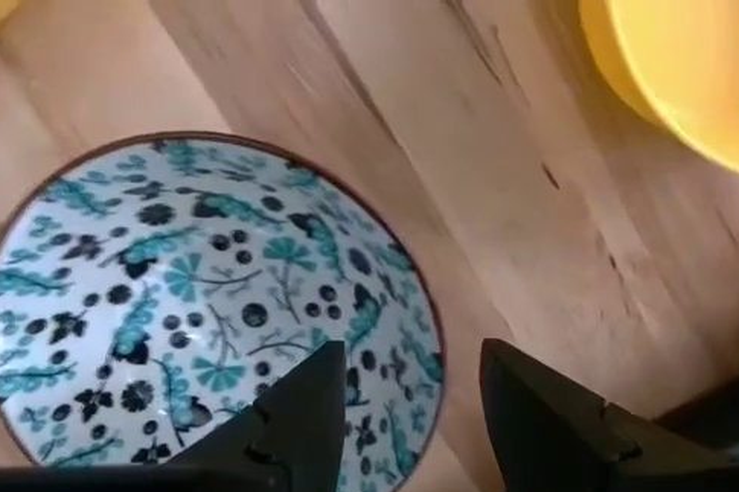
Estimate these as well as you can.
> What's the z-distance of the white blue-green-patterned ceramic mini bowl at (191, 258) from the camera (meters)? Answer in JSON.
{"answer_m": 0.164}
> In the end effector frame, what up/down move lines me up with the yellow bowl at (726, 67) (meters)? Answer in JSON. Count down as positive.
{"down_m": -0.063}
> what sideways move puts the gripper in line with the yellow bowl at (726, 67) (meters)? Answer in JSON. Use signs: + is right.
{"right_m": 0.101}
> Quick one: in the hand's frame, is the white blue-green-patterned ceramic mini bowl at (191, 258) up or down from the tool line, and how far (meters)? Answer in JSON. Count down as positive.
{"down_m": -0.004}
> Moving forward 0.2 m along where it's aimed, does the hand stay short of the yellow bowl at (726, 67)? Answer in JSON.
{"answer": false}
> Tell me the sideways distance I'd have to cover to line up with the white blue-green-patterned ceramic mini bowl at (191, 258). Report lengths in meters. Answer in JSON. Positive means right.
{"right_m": -0.070}
